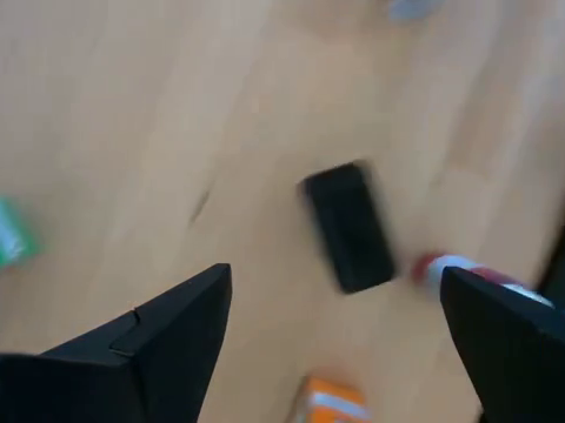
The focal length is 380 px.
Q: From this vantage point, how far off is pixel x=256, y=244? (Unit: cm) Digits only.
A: 25.4
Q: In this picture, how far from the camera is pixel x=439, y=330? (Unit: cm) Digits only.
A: 25.6
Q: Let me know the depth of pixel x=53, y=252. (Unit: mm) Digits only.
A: 255
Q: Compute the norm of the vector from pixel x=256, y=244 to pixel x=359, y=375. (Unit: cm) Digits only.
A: 11.5
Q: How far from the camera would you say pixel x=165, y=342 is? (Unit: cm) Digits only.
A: 6.8
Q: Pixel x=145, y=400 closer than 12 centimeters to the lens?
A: yes
